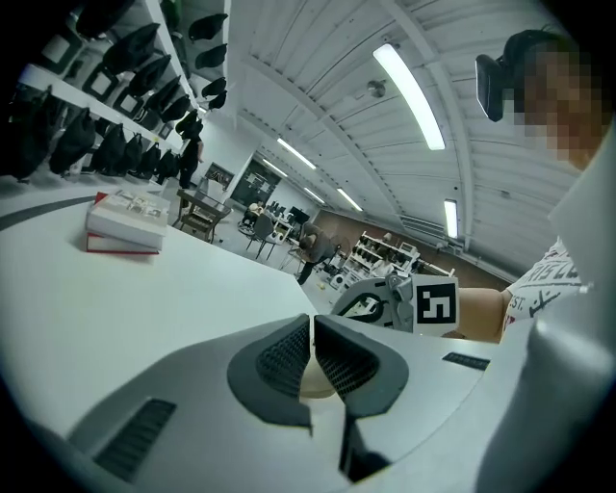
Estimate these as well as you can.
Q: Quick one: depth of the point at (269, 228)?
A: 2.45m
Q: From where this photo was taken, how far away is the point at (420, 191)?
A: 2.50m
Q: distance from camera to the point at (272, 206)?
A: 4.63m
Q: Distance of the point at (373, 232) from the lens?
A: 4.39m
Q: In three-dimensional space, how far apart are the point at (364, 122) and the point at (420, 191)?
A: 1.80m
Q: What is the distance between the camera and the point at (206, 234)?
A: 1.57m
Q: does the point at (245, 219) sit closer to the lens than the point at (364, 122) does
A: nope
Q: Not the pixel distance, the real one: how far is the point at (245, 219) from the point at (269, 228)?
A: 1.85m
